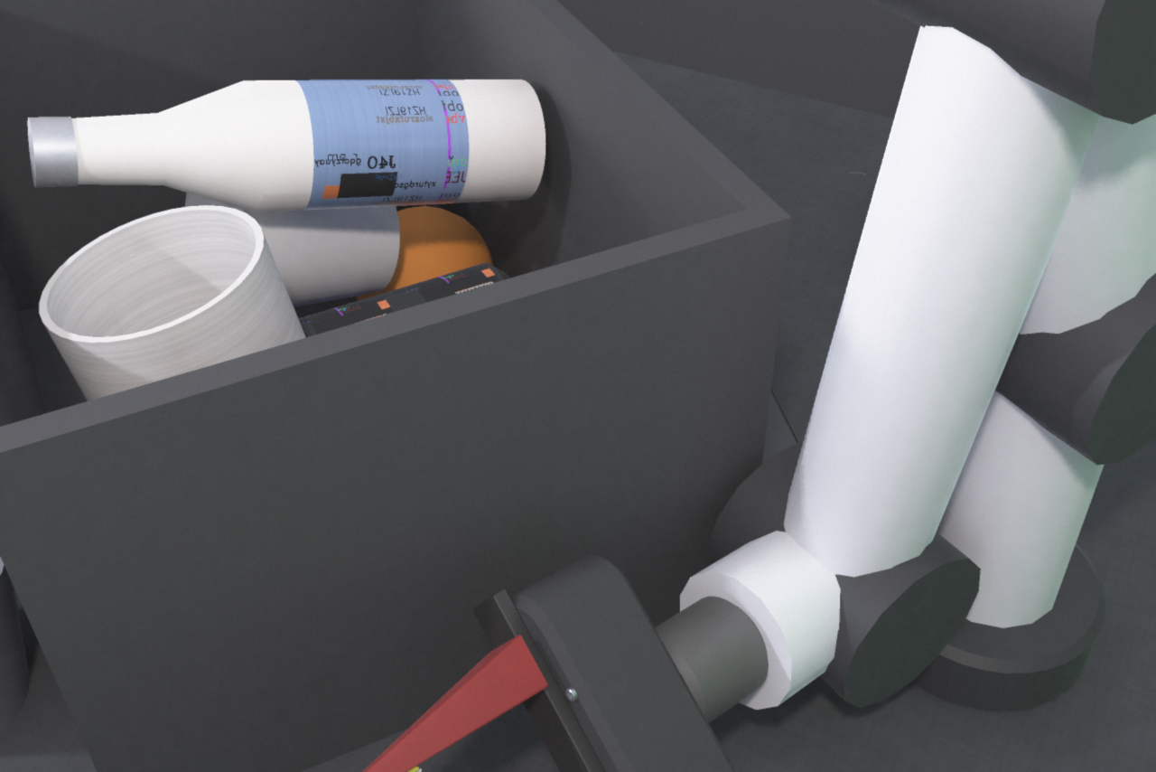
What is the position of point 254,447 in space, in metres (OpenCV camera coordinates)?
(-0.111, 0.021, 0.449)

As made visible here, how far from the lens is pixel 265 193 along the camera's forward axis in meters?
0.594

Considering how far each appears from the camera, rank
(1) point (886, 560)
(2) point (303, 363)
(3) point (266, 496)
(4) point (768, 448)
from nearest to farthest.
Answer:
1. (2) point (303, 363)
2. (3) point (266, 496)
3. (1) point (886, 560)
4. (4) point (768, 448)

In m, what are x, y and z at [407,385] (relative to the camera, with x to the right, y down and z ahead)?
(-0.060, 0.000, 0.463)

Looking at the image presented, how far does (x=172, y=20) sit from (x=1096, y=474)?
21.49 inches

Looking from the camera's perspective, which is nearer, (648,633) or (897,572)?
(648,633)

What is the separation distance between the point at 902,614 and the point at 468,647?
7.26 inches

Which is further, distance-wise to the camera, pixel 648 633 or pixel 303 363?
pixel 648 633

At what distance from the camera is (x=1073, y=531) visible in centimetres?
55.0

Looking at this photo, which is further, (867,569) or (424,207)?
(424,207)

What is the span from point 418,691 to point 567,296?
20.6 cm

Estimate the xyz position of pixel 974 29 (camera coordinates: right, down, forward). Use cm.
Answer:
(11.0, -9.8, 36.2)

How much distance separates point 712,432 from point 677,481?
0.027 m

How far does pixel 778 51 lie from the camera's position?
9.612 ft

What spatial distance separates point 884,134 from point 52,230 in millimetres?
578

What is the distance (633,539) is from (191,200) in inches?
12.02

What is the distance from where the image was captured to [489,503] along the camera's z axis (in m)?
0.519

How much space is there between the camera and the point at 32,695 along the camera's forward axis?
60.1cm

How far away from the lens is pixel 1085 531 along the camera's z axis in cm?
67.2

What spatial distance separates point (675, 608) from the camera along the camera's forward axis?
624 mm

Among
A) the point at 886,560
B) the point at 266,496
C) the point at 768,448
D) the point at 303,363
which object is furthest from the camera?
the point at 768,448

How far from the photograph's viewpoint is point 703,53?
2.923 m

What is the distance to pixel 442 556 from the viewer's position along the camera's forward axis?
1.726ft
